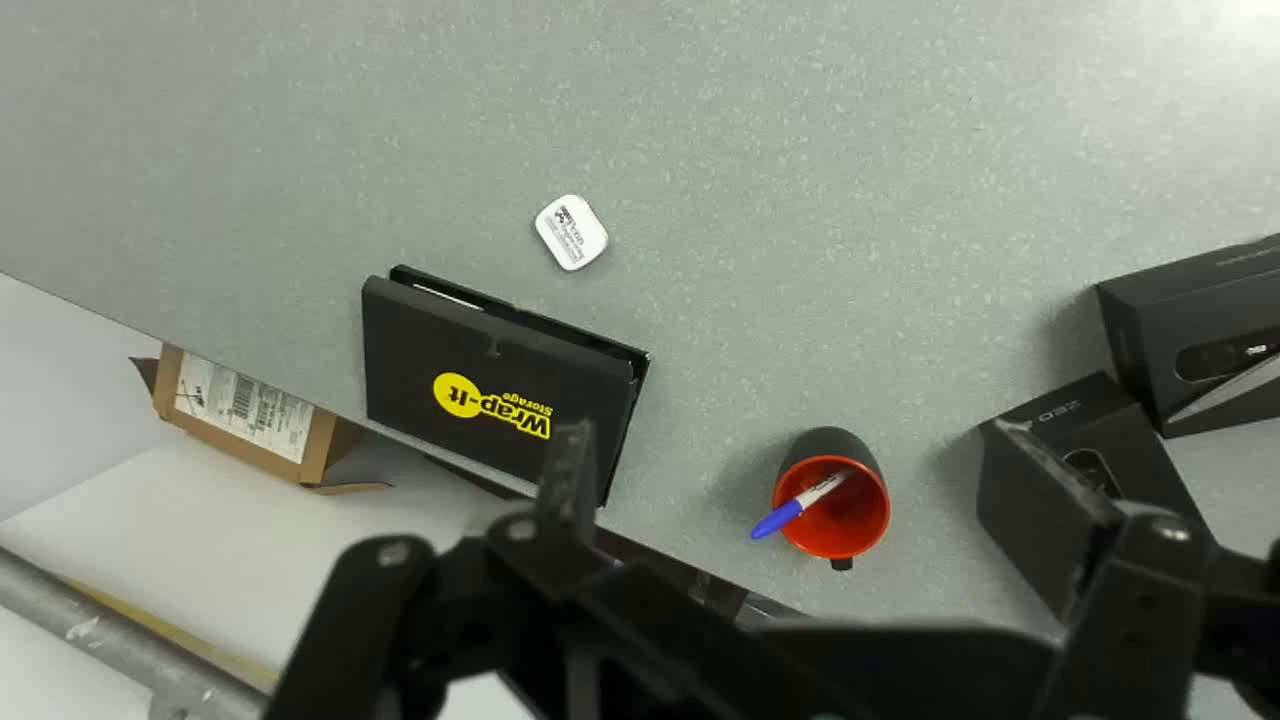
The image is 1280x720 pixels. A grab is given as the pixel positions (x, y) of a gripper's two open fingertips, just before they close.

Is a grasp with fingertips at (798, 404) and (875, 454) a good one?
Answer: No

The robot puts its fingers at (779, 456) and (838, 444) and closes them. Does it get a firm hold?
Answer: No

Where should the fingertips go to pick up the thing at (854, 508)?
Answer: [[782, 435], [834, 465]]

